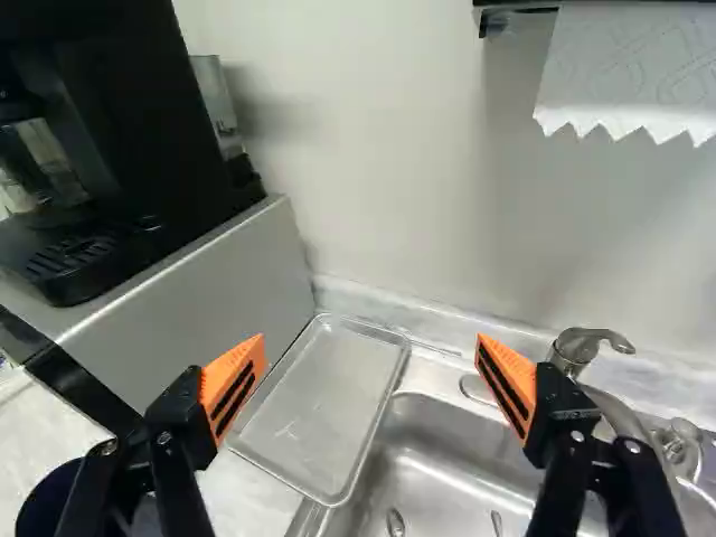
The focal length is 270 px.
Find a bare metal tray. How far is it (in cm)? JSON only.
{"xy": [311, 416], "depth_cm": 48.0}
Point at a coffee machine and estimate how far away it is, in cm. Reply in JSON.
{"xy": [118, 173], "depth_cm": 26.8}
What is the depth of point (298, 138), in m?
0.473
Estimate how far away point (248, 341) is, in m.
0.162
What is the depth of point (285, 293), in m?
0.526
